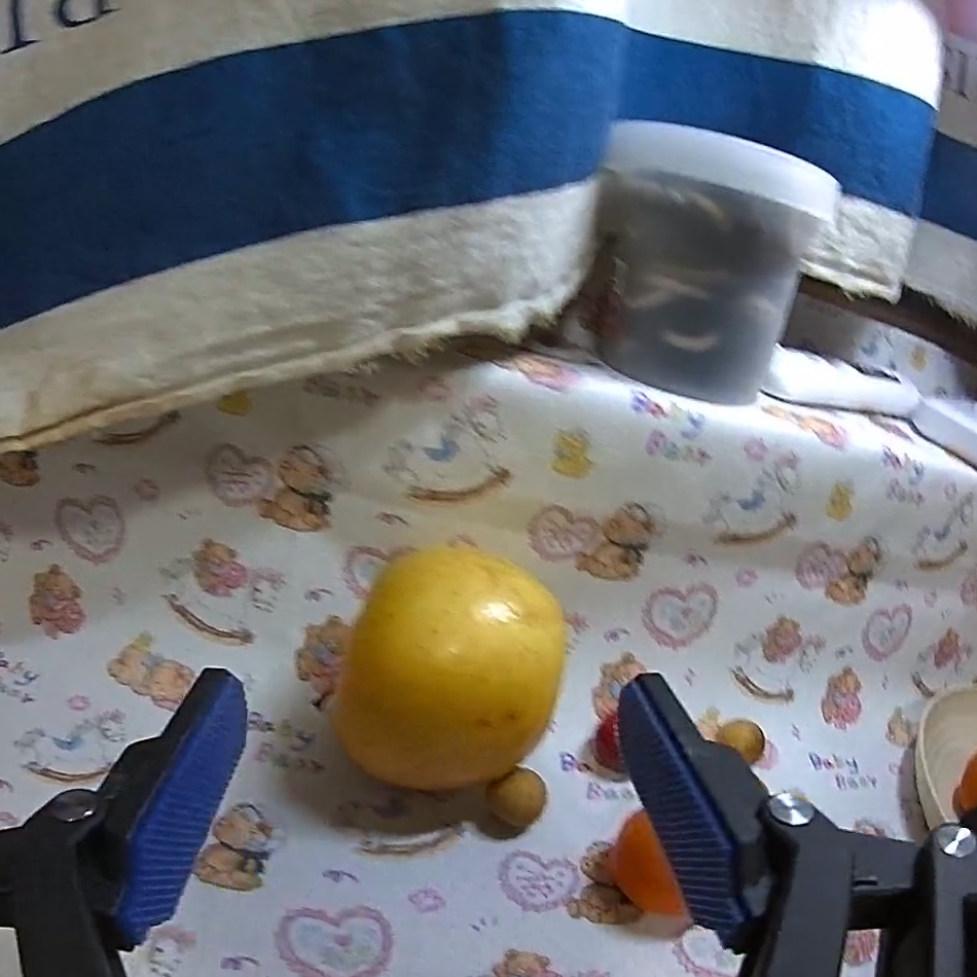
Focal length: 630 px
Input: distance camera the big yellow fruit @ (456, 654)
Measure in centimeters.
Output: Estimated at 18.7 cm.
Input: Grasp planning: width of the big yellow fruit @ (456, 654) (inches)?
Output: Roughly 2.7 in.
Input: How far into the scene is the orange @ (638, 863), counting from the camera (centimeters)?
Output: Somewhere near 17.5 cm.
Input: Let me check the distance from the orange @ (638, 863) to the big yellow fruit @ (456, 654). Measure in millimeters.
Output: The distance is about 95 mm.
